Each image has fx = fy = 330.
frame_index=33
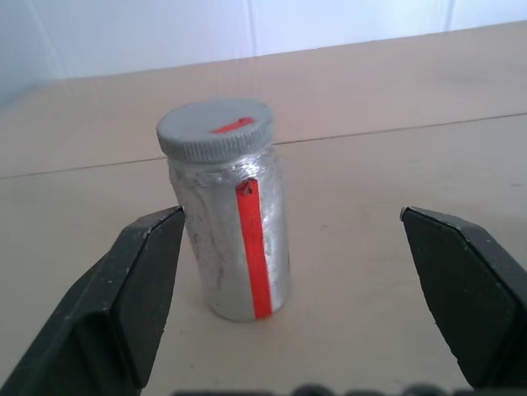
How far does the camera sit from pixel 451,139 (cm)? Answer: Somewhere near 31.8 centimetres.
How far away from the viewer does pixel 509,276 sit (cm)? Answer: 6.3 centimetres or so.
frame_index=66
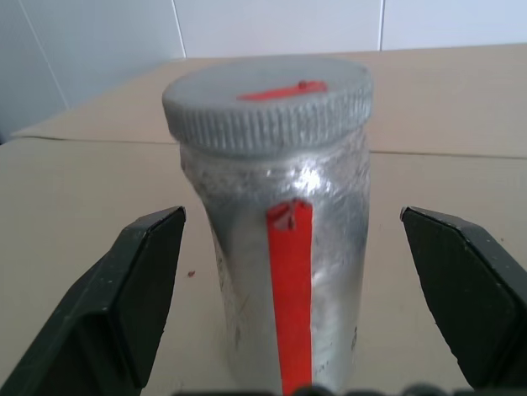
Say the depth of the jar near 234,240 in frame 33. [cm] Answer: Roughly 14.8 centimetres from the viewpoint.
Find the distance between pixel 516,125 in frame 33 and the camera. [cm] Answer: Its depth is about 32.7 centimetres.
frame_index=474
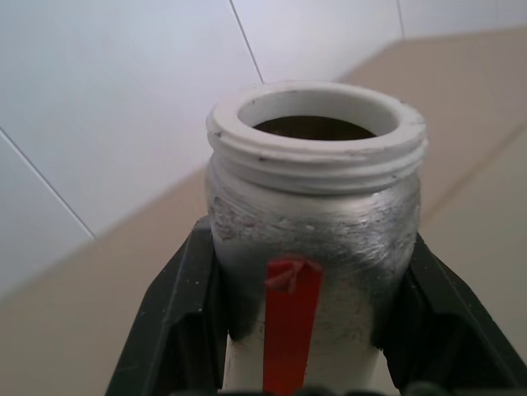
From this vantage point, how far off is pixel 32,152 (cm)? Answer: Maybe 49.2 centimetres.
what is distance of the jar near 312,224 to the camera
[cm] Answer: Its depth is about 5.5 centimetres.
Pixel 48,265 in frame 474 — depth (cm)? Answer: Looks like 53.7 centimetres.
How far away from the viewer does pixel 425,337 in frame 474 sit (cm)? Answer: I'd estimate 6.2 centimetres.
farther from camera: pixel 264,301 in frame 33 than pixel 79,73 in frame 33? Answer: No
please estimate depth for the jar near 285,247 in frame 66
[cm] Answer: It's 7.2 centimetres away.
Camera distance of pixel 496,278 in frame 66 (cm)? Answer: 6.3 centimetres or so.
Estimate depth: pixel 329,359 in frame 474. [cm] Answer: I'd estimate 7.0 centimetres.
